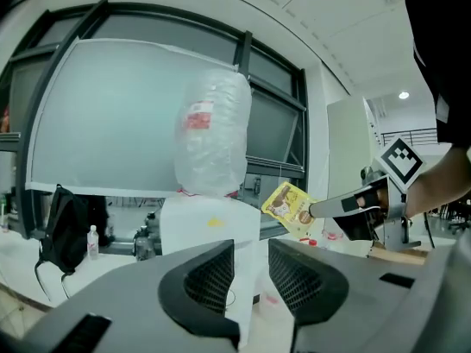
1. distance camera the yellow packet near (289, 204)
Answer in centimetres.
23.0 centimetres, roughly.
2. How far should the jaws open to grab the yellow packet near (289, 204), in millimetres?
About 90 millimetres.
